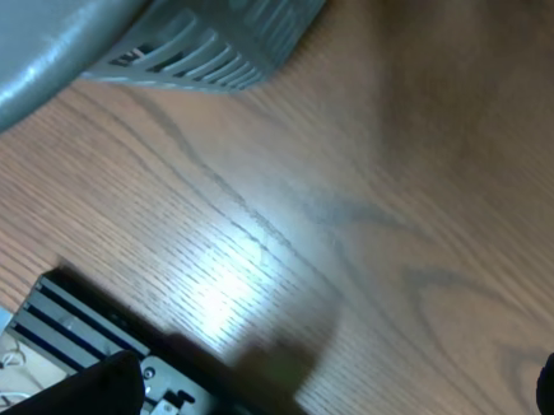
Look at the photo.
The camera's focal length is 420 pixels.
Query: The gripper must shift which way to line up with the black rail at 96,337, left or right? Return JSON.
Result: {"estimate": "left"}
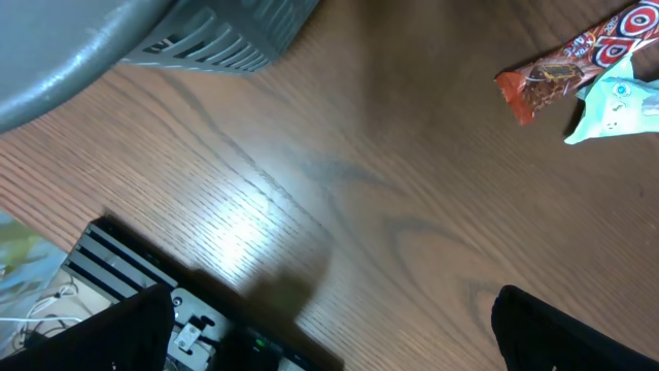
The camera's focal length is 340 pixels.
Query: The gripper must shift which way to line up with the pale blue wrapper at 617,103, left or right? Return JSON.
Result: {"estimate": "right"}
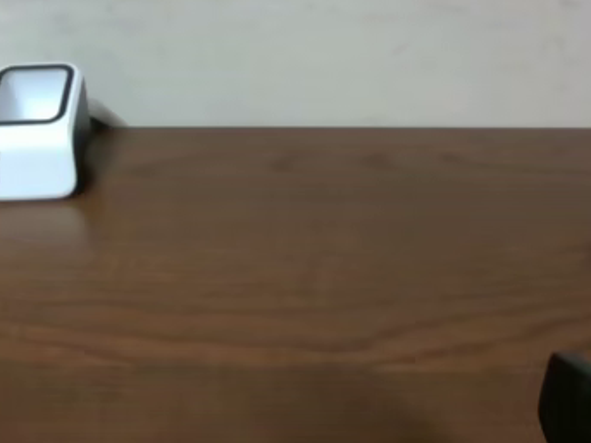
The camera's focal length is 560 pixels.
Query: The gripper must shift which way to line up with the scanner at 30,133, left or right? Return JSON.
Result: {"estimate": "left"}
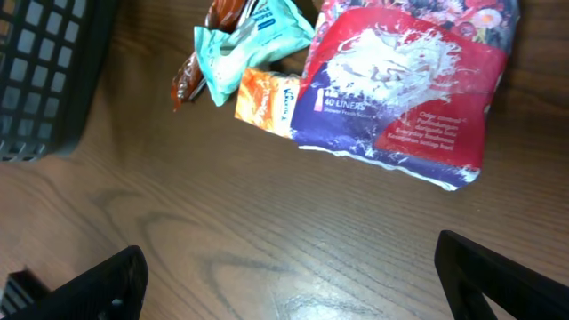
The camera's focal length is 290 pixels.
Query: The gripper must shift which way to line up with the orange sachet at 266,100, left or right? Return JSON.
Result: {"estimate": "left"}
